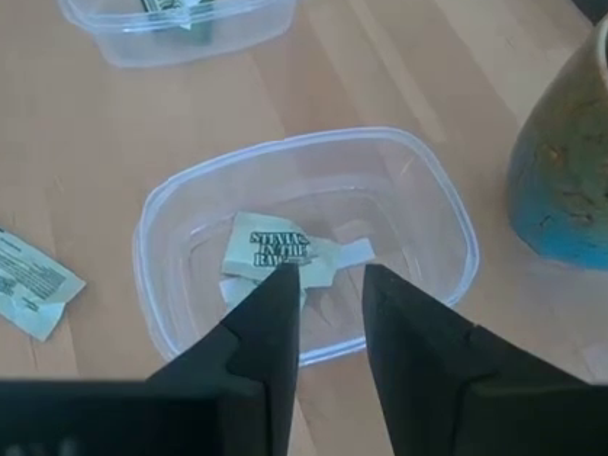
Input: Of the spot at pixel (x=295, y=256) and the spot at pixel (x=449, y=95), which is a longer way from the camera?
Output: From the camera's viewpoint, the farther of the spot at pixel (x=295, y=256) and the spot at pixel (x=449, y=95) is the spot at pixel (x=449, y=95).
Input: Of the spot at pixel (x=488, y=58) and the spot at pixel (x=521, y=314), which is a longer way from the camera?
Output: From the camera's viewpoint, the farther of the spot at pixel (x=488, y=58) and the spot at pixel (x=521, y=314) is the spot at pixel (x=488, y=58).
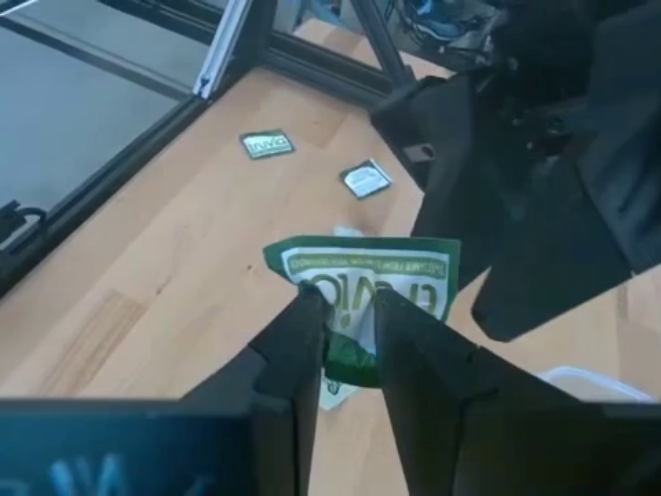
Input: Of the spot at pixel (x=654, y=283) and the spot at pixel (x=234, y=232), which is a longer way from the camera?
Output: From the camera's viewpoint, the farther of the spot at pixel (x=654, y=283) and the spot at pixel (x=234, y=232) is the spot at pixel (x=654, y=283).
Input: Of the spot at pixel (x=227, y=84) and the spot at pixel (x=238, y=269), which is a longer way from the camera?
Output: From the camera's viewpoint, the farther of the spot at pixel (x=227, y=84) and the spot at pixel (x=238, y=269) is the spot at pixel (x=227, y=84).
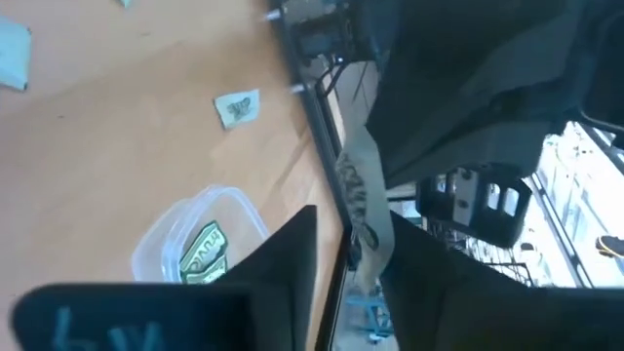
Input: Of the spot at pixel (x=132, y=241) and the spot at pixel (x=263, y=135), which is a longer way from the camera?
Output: From the camera's viewpoint, the farther of the spot at pixel (x=132, y=241) and the spot at pixel (x=263, y=135) is the spot at pixel (x=263, y=135).
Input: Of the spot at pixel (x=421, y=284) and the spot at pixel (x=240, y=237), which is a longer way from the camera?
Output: From the camera's viewpoint, the farther of the spot at pixel (x=421, y=284) and the spot at pixel (x=240, y=237) is the spot at pixel (x=240, y=237).
